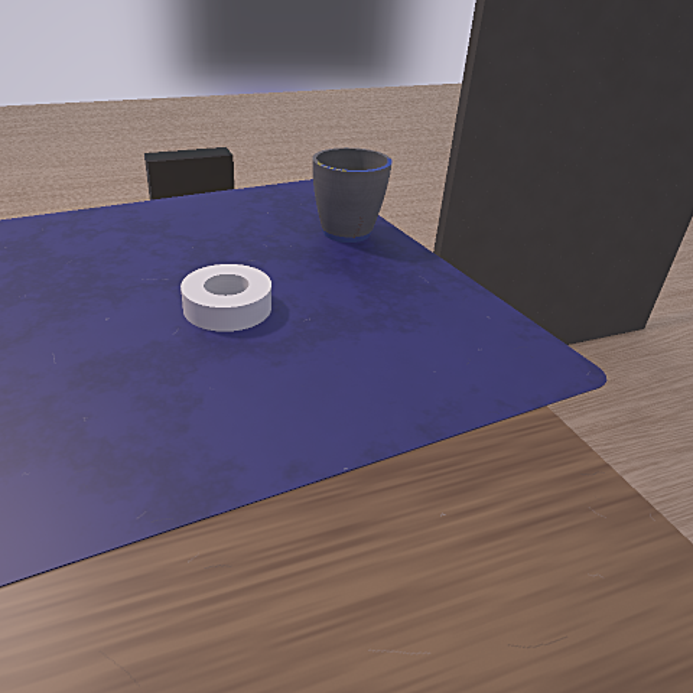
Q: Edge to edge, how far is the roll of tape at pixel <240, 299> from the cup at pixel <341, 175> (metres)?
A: 0.107
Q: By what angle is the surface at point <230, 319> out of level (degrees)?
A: 90
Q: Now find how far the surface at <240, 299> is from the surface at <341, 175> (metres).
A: 0.153
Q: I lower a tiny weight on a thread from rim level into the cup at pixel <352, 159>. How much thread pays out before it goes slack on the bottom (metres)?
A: 0.066
